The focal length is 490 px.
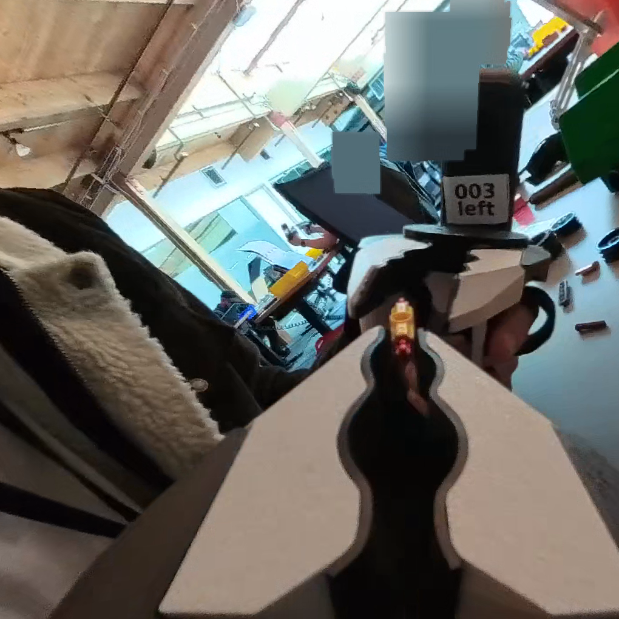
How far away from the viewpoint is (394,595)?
0.764 feet

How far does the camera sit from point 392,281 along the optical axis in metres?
0.209

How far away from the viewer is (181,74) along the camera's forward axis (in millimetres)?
5395

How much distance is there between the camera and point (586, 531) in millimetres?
63

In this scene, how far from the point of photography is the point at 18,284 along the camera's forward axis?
304mm

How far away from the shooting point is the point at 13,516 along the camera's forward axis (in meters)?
0.287
